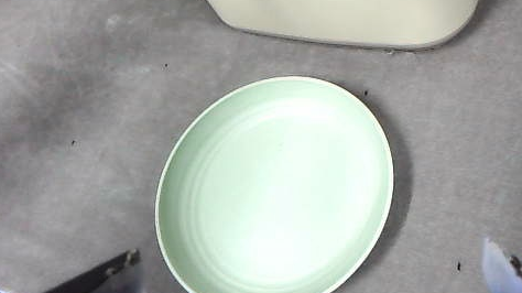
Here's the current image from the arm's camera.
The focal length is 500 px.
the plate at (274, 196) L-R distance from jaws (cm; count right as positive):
-3.6
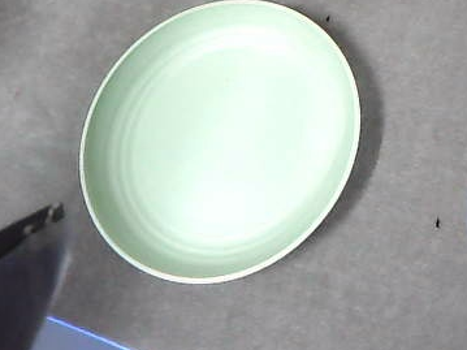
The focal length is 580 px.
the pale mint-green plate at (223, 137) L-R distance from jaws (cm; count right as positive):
-3.6
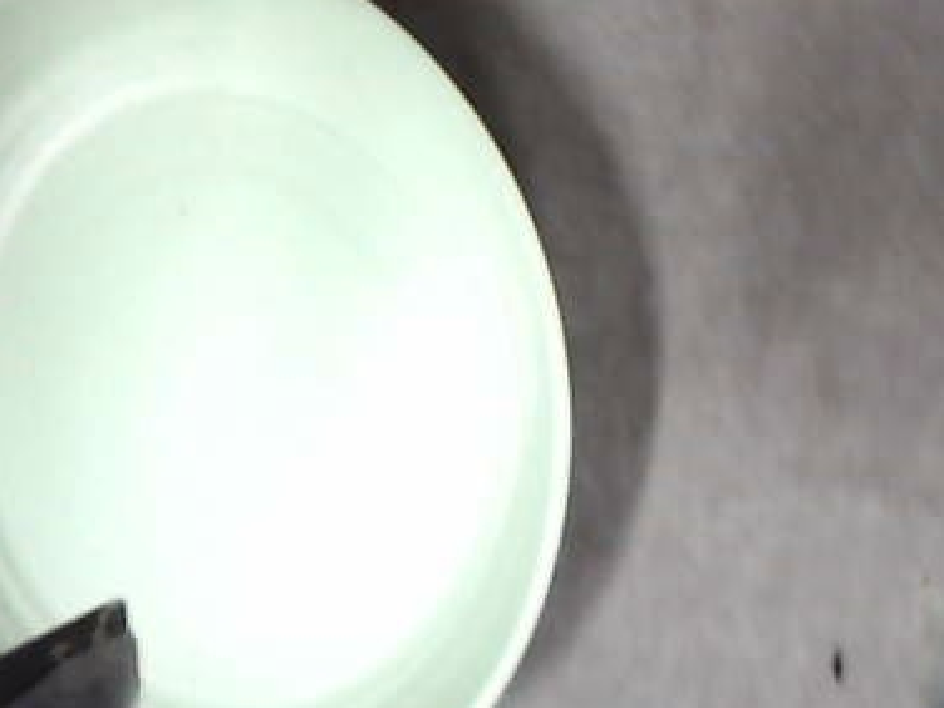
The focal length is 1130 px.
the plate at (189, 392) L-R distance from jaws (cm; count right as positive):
-8.3
